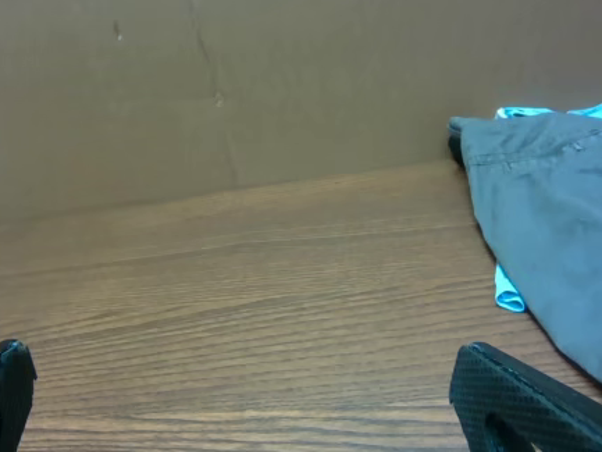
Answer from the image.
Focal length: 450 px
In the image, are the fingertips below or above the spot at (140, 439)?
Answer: above
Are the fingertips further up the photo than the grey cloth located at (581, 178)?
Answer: nope
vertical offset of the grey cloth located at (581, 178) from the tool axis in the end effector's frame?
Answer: 2.9 in down
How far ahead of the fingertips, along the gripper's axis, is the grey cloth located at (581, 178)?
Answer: 11.4 in
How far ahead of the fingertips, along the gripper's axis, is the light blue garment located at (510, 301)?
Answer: 8.2 in
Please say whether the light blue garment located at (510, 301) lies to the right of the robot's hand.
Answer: yep
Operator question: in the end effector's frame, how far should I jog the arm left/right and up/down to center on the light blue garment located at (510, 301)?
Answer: 8.0 in right and 5.6 in down
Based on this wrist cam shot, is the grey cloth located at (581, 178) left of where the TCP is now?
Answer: nope
